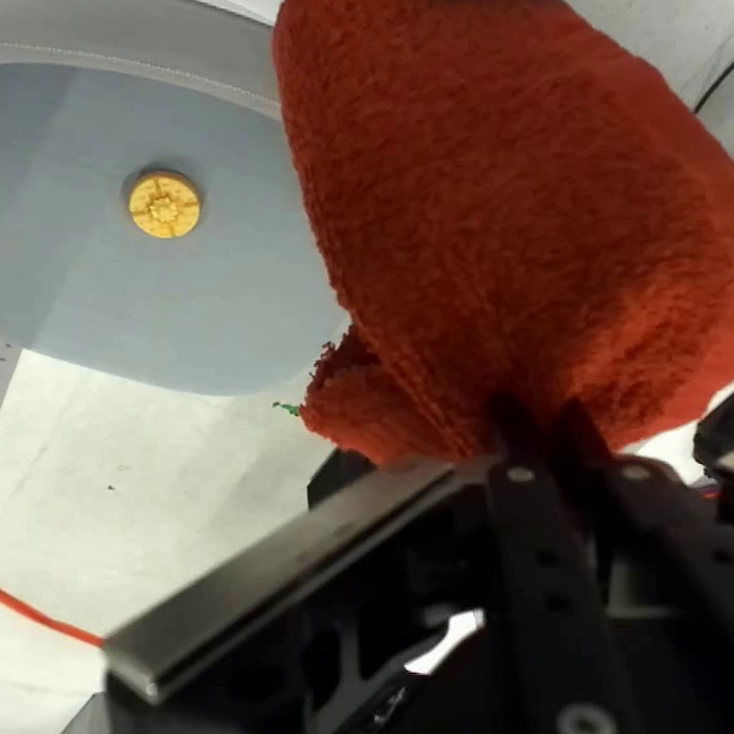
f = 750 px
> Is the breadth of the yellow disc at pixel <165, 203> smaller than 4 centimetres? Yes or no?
No.
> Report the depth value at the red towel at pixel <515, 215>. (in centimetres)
I'd say 17.4 centimetres.
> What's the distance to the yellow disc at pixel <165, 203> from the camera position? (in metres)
Around 0.793 metres.
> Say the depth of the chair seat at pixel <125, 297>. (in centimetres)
I'd estimate 87.0 centimetres.
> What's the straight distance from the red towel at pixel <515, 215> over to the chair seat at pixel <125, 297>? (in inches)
Roughly 30.8 inches.
